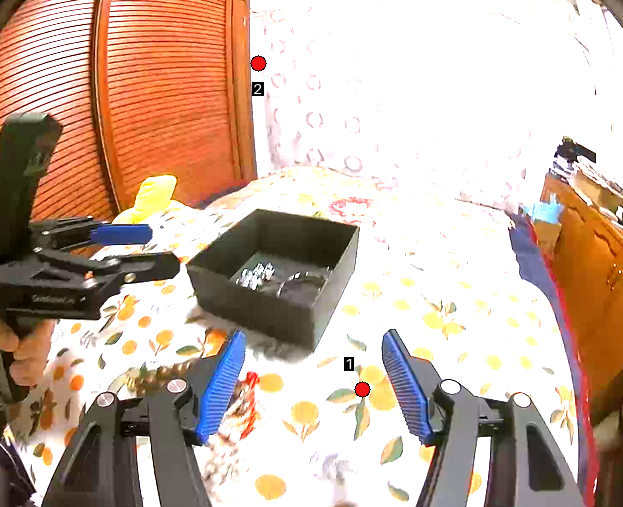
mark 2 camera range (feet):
5.9
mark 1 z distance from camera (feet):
0.6
